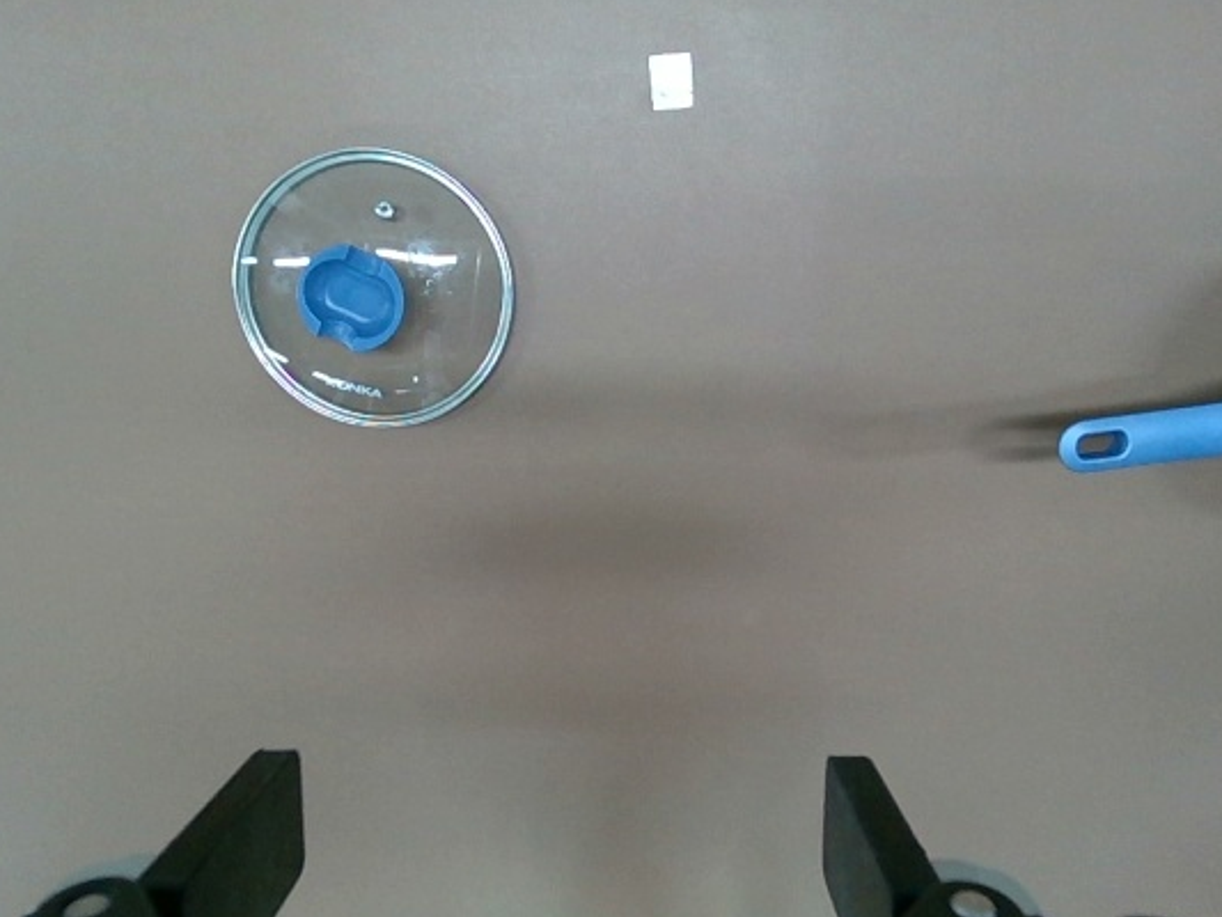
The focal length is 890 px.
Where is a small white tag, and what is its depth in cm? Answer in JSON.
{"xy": [670, 69], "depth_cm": 51.7}
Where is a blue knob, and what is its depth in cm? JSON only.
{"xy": [349, 294], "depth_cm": 50.7}
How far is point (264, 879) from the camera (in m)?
0.14
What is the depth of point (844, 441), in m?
0.57
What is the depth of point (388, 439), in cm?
57.5
